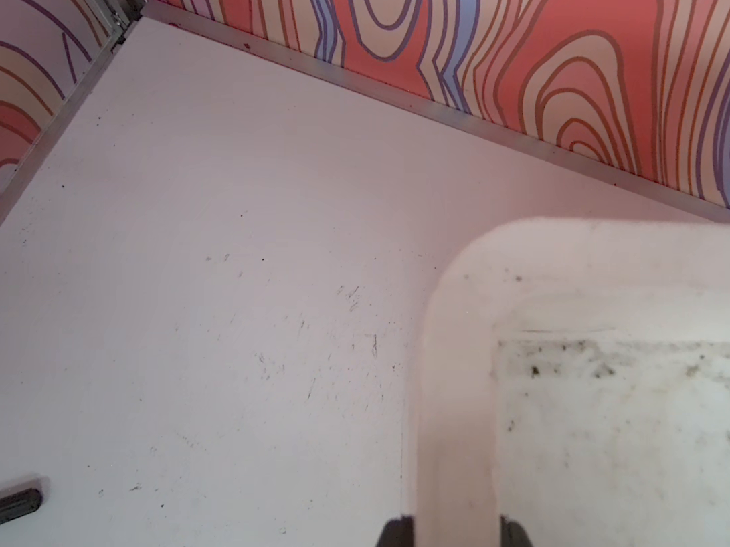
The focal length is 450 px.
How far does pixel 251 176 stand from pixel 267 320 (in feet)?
0.405

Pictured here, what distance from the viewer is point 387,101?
0.456m

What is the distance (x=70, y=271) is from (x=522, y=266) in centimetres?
40.3

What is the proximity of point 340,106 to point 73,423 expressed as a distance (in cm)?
31.6

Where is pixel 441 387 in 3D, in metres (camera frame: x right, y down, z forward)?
(0.015, 0.021, 0.084)

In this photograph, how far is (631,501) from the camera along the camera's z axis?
9.7 cm

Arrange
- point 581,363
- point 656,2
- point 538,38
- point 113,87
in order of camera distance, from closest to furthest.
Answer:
1. point 581,363
2. point 656,2
3. point 538,38
4. point 113,87

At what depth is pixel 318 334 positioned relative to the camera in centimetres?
36.8

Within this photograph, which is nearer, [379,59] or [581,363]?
[581,363]

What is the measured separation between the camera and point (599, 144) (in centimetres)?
40.6

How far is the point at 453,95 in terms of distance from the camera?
43.7 centimetres

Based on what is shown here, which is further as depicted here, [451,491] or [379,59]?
[379,59]

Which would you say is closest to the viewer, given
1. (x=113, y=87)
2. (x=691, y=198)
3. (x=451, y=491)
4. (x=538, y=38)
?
(x=451, y=491)

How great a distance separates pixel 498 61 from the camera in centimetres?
38.5

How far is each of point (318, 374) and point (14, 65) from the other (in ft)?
1.219

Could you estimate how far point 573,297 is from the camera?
8.8cm

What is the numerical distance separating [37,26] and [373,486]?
1.561 ft

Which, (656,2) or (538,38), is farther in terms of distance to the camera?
(538,38)

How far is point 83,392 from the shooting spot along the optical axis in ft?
1.204

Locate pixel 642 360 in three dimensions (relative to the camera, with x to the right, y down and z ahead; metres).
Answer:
(0.072, 0.021, 0.105)

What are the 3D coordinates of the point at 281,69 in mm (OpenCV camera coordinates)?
(-73, -178, 454)

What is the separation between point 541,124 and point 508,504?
0.394m

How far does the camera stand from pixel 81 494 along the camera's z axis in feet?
1.126
